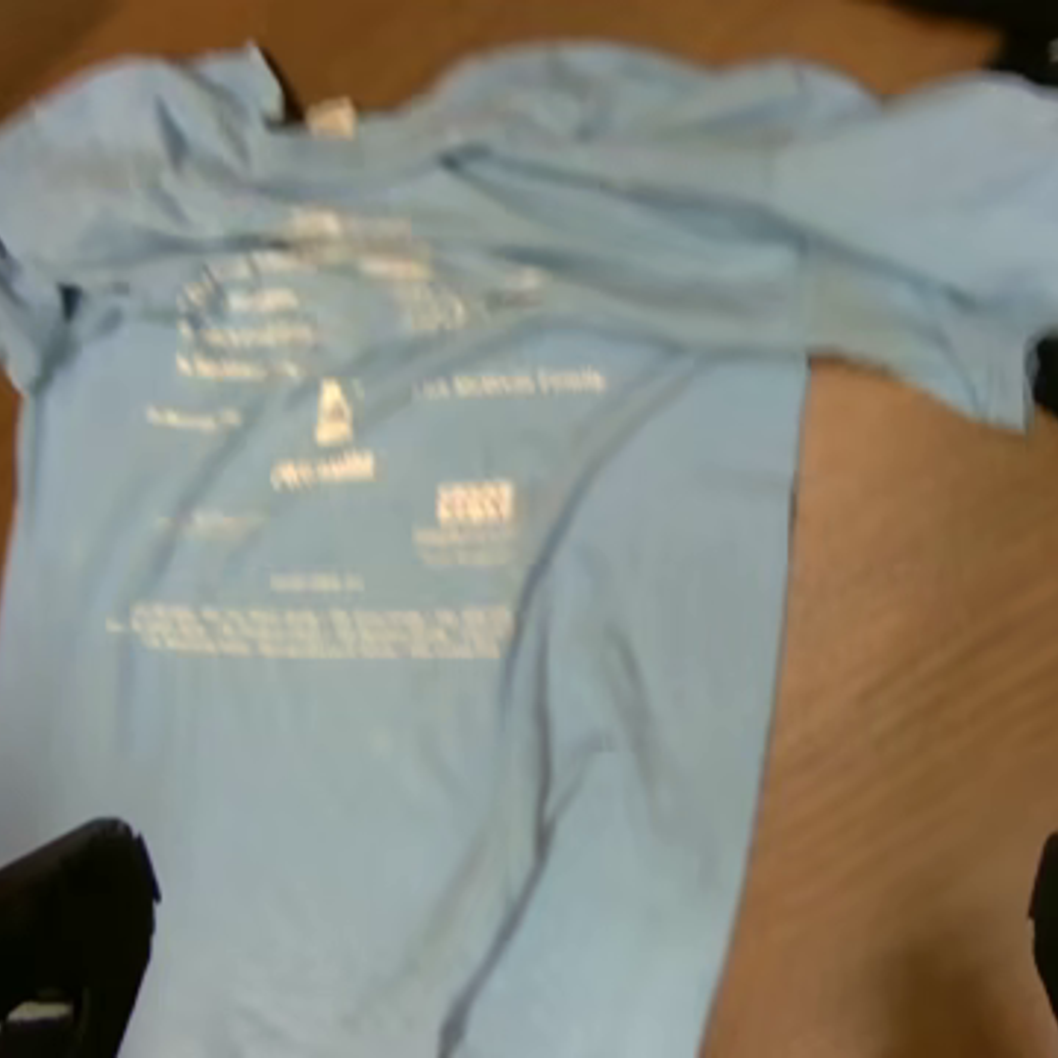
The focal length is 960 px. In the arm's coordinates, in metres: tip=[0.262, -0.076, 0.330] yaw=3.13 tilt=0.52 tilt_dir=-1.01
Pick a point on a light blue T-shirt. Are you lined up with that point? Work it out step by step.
Light blue T-shirt: pixel (401, 348)
Going straight down, the gripper lands at: (823, 607)
Offset right in the image ≈ -0.212 m
Offset up in the image ≈ 0.126 m
Image right, in the arm's axes = (cos(yaw), sin(yaw)) = (cos(3.13), sin(3.13)) = (-1.000, 0.012)
Image up, in the arm's axes = (-sin(yaw), cos(yaw)) = (-0.012, -1.000)
Move = offset right × image right + offset up × image up = -0.212 × (-1.000, 0.012) + 0.126 × (-0.012, -1.000) = (0.210, -0.129) m
New position = tip + move = (0.262, -0.076) + (0.210, -0.129) = (0.472, -0.205) m
Length of the move = √(0.210² + (-0.129)²) = 0.246 m
Lined up (within 0.02 m)? 0.246 ≥ 0.02, so no
